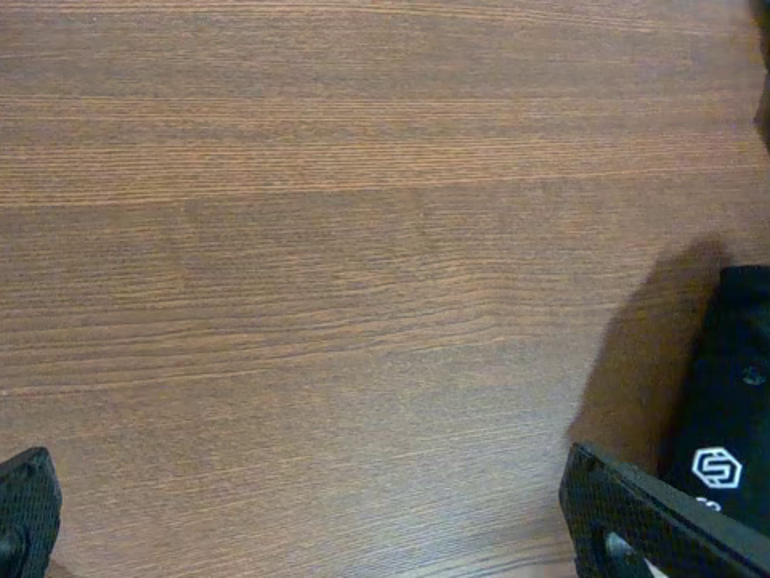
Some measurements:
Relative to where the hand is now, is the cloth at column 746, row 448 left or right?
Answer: right
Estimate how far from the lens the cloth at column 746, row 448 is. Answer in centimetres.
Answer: 31.5
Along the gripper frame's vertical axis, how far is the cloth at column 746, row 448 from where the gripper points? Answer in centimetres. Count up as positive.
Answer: -15.3
